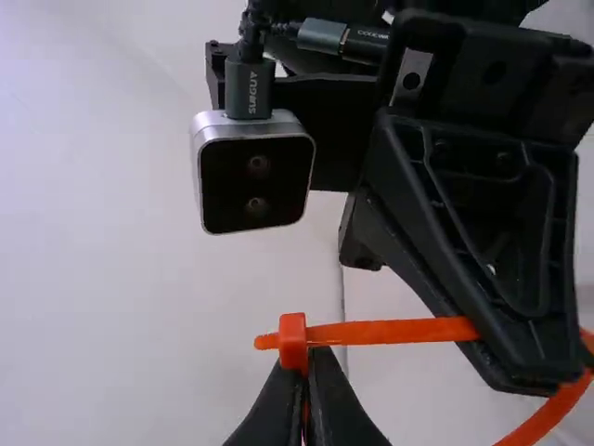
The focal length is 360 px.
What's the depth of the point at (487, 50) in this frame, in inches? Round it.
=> 4
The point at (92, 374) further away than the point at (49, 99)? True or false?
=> False
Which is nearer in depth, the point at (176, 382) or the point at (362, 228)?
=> point at (362, 228)
